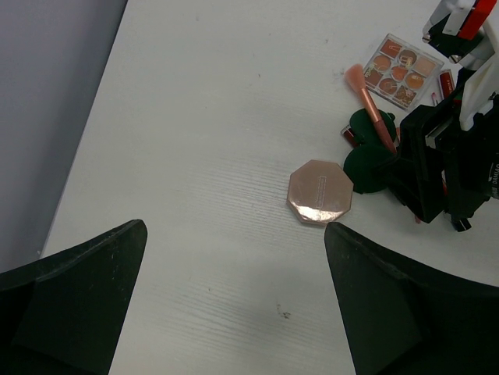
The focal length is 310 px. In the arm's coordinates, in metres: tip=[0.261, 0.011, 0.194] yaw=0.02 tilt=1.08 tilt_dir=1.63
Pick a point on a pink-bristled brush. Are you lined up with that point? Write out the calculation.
Pink-bristled brush: at (354, 76)
Going straight down, the gripper lands at: (254, 241)
Error right in the image ≈ 0.113 m
Error up in the image ≈ 0.181 m
Image right, in the arm's axes = (cos(yaw), sin(yaw)) = (cos(0.02), sin(0.02)) = (1.000, 0.020)
Image up, in the arm's axes = (-sin(yaw), cos(yaw)) = (-0.020, 1.000)
Move = error right × image right + error up × image up = 0.113 × (1.000, 0.020) + 0.181 × (-0.020, 1.000) = (0.109, 0.183) m
New position = tip + move = (0.261, 0.011) + (0.109, 0.183) = (0.370, 0.194) m
Length of the move = √(0.109² + 0.183²) = 0.213 m
Lined up (within 0.02 m)? 0.213 ≥ 0.02, so no
